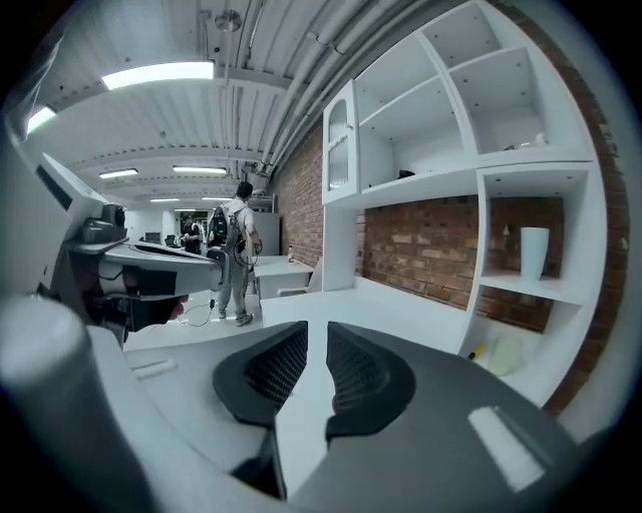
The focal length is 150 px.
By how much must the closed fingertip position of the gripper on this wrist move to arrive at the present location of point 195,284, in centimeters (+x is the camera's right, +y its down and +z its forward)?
(-10.1, -2.4, 0.3)

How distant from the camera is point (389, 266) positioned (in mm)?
831

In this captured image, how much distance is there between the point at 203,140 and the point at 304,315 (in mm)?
3687

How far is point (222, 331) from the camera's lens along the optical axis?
1.542 meters

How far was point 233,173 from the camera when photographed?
12.576 feet

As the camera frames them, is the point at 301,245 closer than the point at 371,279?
No

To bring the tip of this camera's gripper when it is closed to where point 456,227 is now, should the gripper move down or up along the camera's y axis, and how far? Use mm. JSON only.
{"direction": "up", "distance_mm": 151}

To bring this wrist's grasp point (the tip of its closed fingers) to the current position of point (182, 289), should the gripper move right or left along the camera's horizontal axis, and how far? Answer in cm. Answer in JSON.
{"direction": "left", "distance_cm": 10.7}

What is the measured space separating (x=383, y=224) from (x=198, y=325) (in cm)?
237.3

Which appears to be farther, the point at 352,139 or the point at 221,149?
the point at 221,149

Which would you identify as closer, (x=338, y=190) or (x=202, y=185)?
(x=338, y=190)

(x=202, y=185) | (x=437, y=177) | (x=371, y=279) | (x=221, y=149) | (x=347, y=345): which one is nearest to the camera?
(x=347, y=345)

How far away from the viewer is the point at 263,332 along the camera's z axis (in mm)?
87

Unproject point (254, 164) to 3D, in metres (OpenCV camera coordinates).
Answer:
(-1.686, -2.275, 3.497)

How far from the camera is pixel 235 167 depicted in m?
3.505

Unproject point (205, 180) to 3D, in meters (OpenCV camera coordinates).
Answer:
(-3.550, -2.211, 3.849)

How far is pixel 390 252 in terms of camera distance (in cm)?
82.1

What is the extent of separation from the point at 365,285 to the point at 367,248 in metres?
0.243

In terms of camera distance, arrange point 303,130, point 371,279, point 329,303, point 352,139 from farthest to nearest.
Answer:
point 303,130, point 371,279, point 329,303, point 352,139

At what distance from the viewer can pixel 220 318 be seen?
1798 mm

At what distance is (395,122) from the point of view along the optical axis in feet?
1.600

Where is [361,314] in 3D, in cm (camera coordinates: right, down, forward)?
(19.0, 27.8, 62.9)

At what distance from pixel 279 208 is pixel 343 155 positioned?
2645 millimetres

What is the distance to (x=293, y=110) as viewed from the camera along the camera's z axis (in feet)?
4.926

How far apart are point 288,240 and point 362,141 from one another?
2151 mm

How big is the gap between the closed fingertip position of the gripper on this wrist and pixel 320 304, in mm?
666

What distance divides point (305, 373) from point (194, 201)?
19.448 feet
